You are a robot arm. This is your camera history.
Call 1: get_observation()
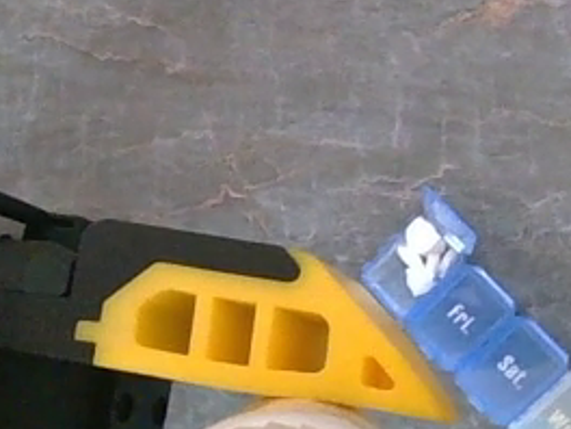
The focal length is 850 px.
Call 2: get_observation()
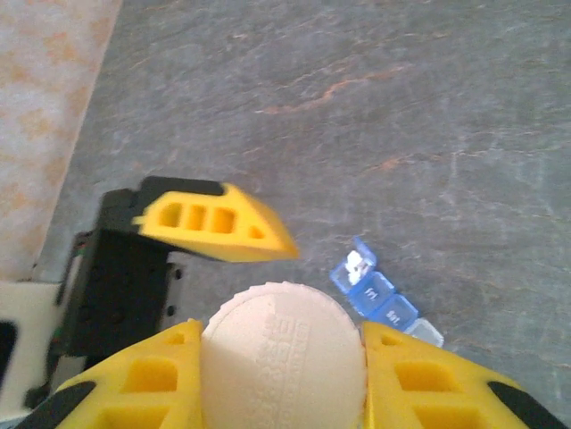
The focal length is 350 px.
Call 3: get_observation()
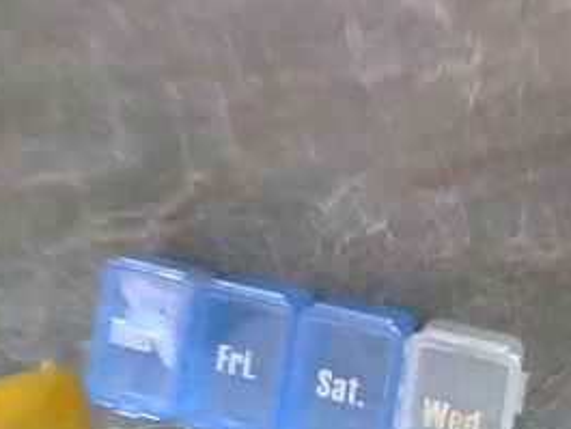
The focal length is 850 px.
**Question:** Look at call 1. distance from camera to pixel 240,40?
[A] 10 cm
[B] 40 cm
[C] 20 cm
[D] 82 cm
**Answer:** [B] 40 cm

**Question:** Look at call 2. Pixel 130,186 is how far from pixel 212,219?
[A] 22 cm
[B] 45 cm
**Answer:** [B] 45 cm

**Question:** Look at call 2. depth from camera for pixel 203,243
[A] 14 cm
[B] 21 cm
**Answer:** [A] 14 cm

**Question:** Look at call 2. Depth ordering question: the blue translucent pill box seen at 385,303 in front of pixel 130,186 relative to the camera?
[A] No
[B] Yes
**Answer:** [B] Yes

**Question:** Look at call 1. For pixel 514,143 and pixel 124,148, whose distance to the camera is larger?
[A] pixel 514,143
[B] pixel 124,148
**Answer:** [B] pixel 124,148

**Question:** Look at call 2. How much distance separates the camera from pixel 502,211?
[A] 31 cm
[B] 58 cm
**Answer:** [A] 31 cm

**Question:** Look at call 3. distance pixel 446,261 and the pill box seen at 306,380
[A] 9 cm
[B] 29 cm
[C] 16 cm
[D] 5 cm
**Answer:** [D] 5 cm

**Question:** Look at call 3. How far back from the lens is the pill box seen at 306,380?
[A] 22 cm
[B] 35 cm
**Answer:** [A] 22 cm

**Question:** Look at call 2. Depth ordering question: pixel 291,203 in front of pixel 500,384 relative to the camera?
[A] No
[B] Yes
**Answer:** [A] No

